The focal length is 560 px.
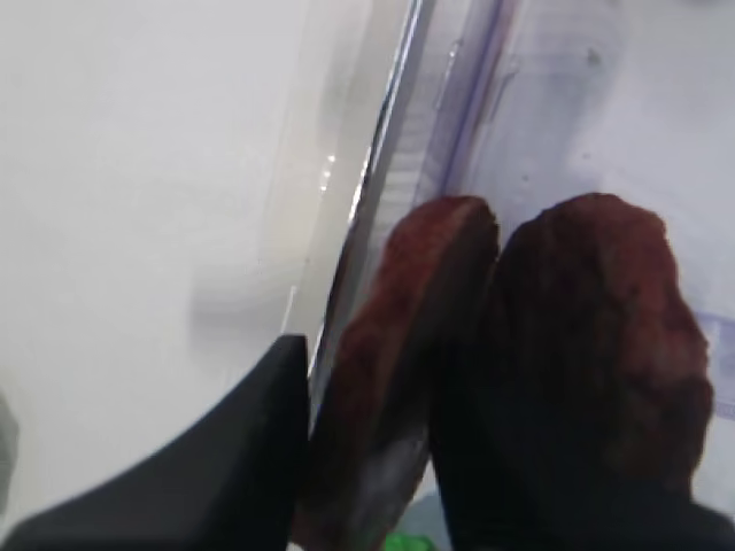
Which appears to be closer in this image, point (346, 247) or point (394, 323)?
point (394, 323)

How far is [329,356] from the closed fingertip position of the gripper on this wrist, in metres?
0.064

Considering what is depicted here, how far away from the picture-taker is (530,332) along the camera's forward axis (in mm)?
139

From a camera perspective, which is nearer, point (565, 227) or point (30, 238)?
point (565, 227)

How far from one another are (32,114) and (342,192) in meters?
0.091

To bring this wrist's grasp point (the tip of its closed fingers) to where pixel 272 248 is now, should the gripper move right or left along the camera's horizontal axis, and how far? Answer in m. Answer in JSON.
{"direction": "left", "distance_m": 0.030}

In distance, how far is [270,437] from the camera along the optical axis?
81mm

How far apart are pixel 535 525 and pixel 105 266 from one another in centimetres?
15.4

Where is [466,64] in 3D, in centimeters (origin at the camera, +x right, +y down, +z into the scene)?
(2.9, -5.8, 16.8)

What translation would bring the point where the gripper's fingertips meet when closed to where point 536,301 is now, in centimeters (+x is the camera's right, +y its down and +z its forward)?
(4.1, -1.4, 1.6)

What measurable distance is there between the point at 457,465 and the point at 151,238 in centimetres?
11.9

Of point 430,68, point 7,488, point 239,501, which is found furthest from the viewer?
point 7,488

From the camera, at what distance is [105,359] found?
0.591ft

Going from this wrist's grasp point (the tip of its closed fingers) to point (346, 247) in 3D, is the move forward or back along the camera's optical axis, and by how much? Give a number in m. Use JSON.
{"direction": "forward", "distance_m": 0.054}

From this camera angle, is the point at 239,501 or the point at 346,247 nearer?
the point at 239,501

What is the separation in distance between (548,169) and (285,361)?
114mm

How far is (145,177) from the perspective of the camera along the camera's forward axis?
0.548 feet

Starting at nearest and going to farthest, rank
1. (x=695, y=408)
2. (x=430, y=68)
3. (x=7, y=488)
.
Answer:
(x=695, y=408) → (x=430, y=68) → (x=7, y=488)

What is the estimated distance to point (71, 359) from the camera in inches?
7.06

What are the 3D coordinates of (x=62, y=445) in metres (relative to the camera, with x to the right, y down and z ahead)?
(-0.102, 0.062, 0.186)

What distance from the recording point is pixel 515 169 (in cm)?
17.7

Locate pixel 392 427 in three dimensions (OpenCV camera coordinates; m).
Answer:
(0.004, 0.033, 0.109)

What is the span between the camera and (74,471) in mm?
189

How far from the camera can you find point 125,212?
16.9 cm

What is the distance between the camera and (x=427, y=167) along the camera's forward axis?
17.4 centimetres

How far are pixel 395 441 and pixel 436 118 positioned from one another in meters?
0.100

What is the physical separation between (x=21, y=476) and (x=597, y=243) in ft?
0.636
